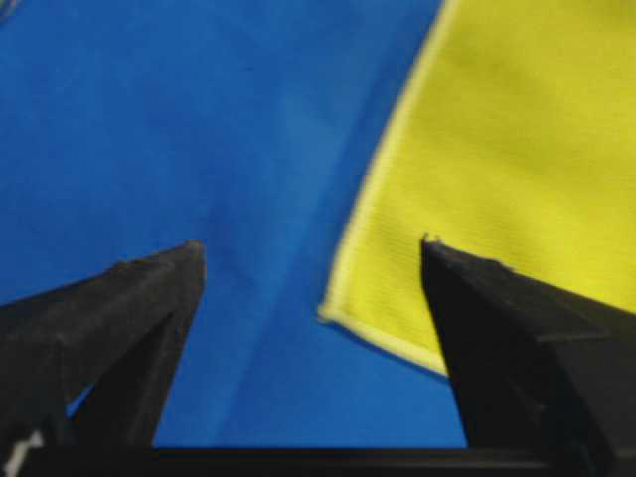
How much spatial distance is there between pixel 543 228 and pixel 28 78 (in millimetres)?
212

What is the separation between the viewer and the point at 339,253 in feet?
0.734

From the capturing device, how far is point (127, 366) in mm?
135

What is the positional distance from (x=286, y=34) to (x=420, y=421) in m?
0.165

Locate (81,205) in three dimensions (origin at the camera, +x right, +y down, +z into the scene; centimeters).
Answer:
(-8.4, -1.1, 23.5)

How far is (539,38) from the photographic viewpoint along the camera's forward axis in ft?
0.842

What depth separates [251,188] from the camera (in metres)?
0.238

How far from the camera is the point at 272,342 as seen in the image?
0.214 m

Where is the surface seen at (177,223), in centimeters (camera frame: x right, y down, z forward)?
(-4.7, -0.4, 23.2)

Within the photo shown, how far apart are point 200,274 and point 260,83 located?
0.122 metres

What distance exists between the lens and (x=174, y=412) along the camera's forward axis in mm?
205

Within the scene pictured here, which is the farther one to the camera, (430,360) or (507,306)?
(430,360)

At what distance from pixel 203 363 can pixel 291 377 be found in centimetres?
3.0

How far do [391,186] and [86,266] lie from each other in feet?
0.372

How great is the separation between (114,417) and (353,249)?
0.116m

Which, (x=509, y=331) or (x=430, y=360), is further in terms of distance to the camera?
(x=430, y=360)

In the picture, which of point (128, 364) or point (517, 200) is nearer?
point (128, 364)

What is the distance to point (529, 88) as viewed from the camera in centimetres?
24.8

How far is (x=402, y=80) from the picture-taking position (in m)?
0.256

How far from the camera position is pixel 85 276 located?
0.224 m

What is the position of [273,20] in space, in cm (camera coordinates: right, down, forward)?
(-1.4, -9.2, 27.1)
